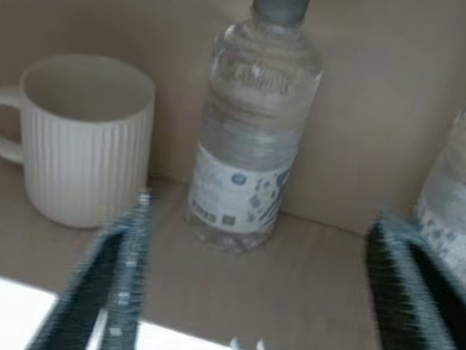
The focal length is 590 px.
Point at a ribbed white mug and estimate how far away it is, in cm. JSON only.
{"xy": [80, 136], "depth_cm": 37.9}
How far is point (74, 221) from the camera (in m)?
0.425
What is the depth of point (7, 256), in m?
0.404
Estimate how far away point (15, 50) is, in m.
0.439
